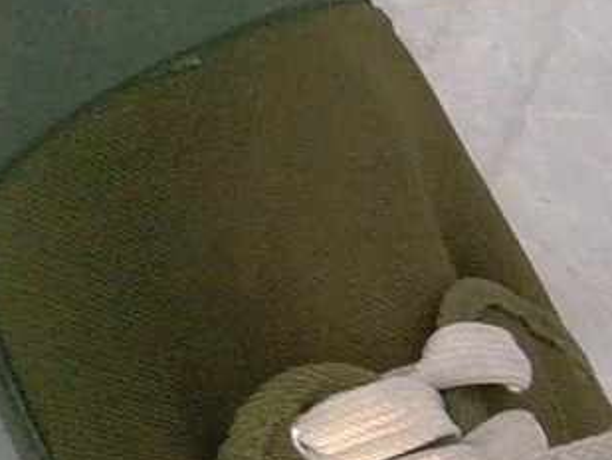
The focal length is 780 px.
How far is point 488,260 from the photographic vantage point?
0.473ft

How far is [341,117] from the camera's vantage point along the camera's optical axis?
13.8 cm

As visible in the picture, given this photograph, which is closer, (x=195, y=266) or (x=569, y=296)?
(x=195, y=266)

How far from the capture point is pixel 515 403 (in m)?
0.121

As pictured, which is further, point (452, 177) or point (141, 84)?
point (452, 177)

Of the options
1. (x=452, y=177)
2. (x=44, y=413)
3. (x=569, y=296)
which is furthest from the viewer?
(x=569, y=296)

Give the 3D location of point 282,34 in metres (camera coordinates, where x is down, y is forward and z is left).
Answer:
(-0.033, 0.139, 0.004)

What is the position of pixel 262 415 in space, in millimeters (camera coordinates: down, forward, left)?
(27, 113, 6)

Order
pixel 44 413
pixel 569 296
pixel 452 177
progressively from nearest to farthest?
pixel 44 413 < pixel 452 177 < pixel 569 296

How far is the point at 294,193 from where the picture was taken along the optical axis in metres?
0.131

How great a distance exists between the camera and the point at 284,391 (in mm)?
115

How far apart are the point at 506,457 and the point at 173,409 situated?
5.0cm

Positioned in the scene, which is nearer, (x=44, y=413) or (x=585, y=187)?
(x=44, y=413)

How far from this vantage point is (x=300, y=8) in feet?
0.469

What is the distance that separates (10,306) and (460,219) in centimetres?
7.8

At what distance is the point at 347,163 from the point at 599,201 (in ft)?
0.379

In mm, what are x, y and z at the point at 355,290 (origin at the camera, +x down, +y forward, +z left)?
(10, 128, -8)

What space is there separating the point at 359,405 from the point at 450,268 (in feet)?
0.119

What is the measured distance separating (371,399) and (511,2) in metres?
0.153

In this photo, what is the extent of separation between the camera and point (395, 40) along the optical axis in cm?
15.7

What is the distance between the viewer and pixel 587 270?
0.212m

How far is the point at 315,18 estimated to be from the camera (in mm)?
143
